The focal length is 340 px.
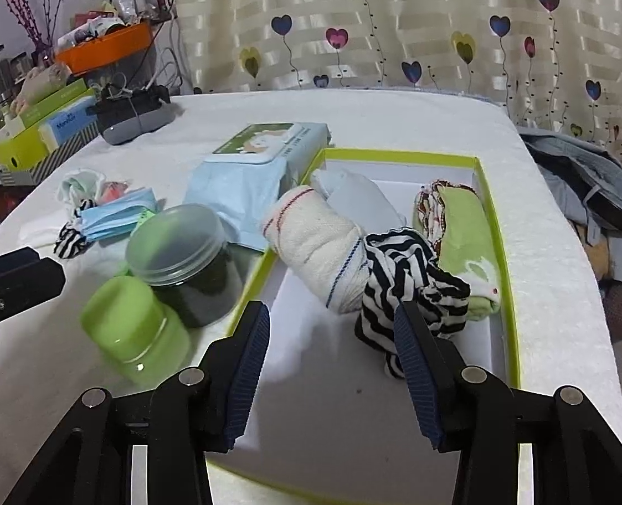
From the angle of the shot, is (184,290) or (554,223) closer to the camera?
(184,290)

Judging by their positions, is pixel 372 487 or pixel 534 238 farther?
pixel 534 238

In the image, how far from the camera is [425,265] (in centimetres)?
17.7

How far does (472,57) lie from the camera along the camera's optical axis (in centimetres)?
59.0

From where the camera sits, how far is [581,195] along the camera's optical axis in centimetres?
46.2

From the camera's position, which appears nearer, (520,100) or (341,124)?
(341,124)

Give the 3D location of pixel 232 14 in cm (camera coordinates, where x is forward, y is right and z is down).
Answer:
(60.8, -18.2, -52.1)

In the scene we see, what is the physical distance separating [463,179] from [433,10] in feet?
1.64

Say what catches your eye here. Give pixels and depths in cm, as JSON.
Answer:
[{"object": "green-rimmed white tray", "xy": [497, 241], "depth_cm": 20.5}, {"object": "rolled white sock", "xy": [319, 241], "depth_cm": 19.4}, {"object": "black-and-white striped sock", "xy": [402, 279], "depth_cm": 17.1}, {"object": "green cloth", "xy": [467, 230], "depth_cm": 21.2}]

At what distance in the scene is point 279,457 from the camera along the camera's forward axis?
15.7cm

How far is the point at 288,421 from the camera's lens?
6.78 inches

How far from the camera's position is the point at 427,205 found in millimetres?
232

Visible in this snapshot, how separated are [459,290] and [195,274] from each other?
0.15 metres

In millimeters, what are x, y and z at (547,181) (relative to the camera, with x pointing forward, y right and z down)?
(523, 447, -127)

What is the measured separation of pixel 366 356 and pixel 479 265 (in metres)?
0.09

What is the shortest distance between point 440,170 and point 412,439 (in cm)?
23.7

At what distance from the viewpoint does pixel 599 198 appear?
1.389 feet

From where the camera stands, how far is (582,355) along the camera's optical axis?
163 mm
